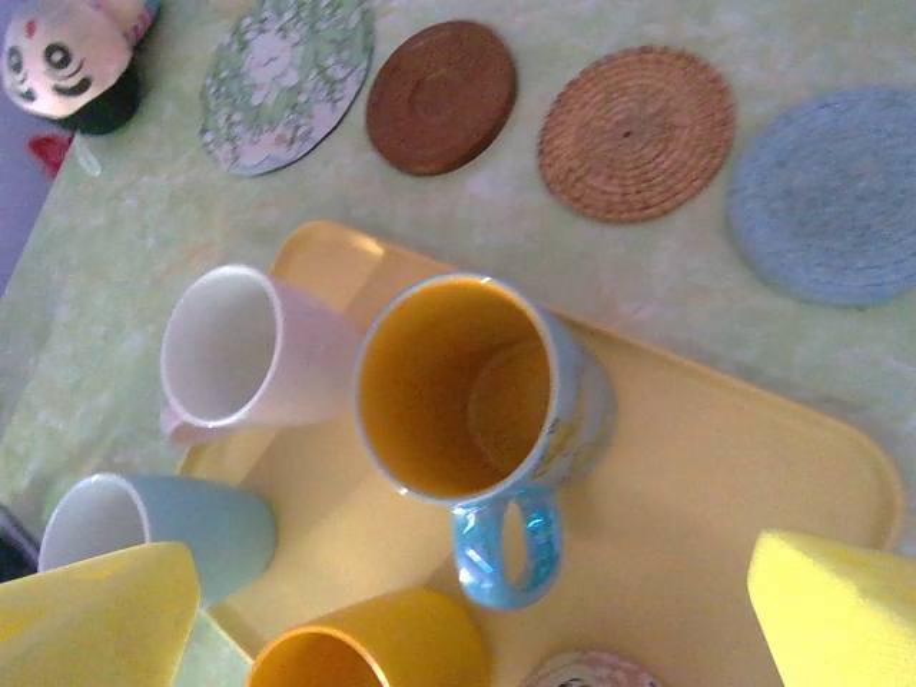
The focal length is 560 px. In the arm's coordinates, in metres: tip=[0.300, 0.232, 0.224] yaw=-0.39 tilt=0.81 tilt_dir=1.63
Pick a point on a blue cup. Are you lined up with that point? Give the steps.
Blue cup: at (458, 387)
Going straight down, the gripper lands at: (649, 519)
Gap right in the image ~ -0.087 m
Gap up in the image ~ 0.070 m
Image right, in the arm's axes = (cos(yaw), sin(yaw)) = (cos(-0.39), sin(-0.39)) = (0.925, -0.380)
Image up, in the arm's axes = (-sin(yaw), cos(yaw)) = (0.380, 0.925)
Move = gap right * image right + gap up * image up = -0.087 * (0.925, -0.380) + 0.070 * (0.380, 0.925) = (-0.054, 0.098) m
Goal = tip + move = (0.300, 0.232) + (-0.054, 0.098) = (0.246, 0.330) m
Length of the move = sqrt((-0.054)**2 + 0.098**2) = 0.112 m
Lined up (within 0.02 m)? 0.112 >= 0.02, so no
